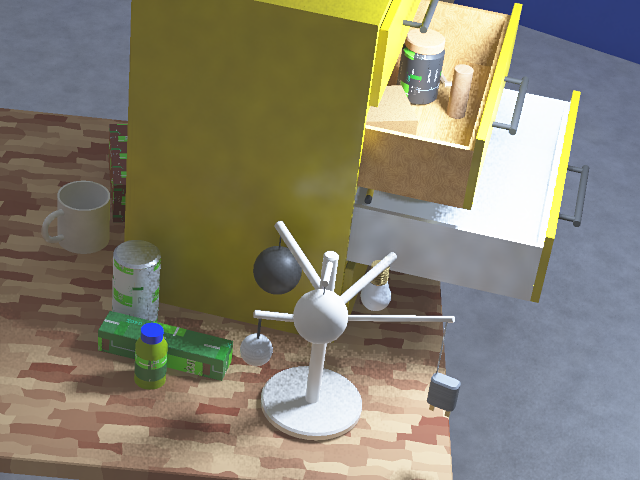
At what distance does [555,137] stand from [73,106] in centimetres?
228.7

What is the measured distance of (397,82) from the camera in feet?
7.078

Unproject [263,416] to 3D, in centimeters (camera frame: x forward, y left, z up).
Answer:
(197.6, 7.6, -23.9)

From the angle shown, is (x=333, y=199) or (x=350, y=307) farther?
(x=350, y=307)

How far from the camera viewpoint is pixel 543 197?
7.291 feet

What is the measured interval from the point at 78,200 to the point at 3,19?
8.515ft

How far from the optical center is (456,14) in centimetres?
223.6

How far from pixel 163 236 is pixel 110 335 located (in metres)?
0.161

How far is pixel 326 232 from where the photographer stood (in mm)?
2007

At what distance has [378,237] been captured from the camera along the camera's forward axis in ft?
6.608

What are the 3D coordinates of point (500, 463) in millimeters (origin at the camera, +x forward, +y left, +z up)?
(3286, -406, -503)

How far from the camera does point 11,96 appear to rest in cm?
431.7

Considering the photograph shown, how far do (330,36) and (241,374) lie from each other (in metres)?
0.504

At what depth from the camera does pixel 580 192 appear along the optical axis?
7.003ft

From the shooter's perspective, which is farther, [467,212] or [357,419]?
[467,212]

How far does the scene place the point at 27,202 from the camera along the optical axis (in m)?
2.314

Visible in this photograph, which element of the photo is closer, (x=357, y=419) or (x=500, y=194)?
(x=357, y=419)
